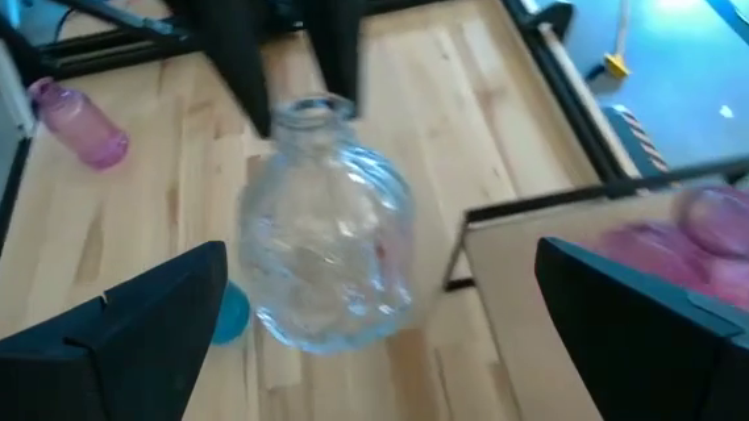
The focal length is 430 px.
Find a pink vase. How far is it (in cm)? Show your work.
Location: (75, 120)
Endpoints: (58, 140), (93, 104)
Apparent size = sqrt((93 - 58)**2 + (140 - 104)**2) = 50 px
True size ~ 6.1 cm
Distance from the camera = focal length * true size / apparent size = 430 * 6.1 / 50 = 52.5 cm
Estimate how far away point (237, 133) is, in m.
0.580
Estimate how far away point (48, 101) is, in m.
0.490
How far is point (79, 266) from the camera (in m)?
0.505
